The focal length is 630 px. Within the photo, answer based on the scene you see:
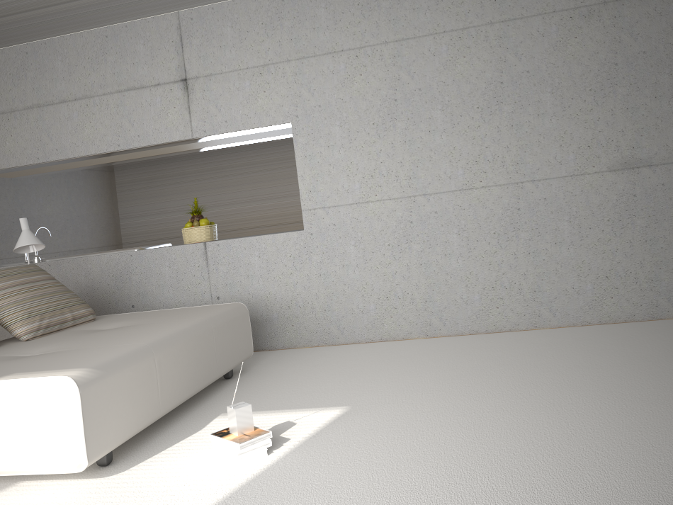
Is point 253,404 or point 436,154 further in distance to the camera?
point 436,154

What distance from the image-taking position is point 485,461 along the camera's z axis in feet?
8.83

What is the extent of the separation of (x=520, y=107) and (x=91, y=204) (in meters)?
7.11

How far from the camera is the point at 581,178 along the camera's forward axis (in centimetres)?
491

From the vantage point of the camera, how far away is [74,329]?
15.1ft

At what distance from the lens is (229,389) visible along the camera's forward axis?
442cm

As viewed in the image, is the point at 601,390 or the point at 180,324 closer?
the point at 601,390

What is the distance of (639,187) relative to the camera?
4.82 meters

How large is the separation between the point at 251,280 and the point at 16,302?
1.91 metres

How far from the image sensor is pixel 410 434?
10.2 feet

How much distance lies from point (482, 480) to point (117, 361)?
1.87 metres

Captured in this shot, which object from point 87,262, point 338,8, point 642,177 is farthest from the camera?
point 87,262

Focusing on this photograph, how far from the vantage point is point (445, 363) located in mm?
4377

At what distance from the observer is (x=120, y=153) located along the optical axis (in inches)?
236

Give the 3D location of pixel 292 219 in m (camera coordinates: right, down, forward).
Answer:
(-0.69, -0.51, 9.75)

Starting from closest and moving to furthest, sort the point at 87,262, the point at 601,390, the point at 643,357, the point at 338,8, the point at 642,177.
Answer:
the point at 601,390
the point at 643,357
the point at 642,177
the point at 338,8
the point at 87,262

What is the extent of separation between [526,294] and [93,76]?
4382 mm

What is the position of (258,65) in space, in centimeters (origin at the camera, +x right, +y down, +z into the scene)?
(-70, -166, 544)

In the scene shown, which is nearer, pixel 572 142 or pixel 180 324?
pixel 180 324

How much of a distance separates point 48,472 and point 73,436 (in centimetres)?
24

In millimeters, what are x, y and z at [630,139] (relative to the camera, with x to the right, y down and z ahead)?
(2293, -876, 4804)

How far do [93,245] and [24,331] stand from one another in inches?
225

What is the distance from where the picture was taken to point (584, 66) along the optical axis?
483cm
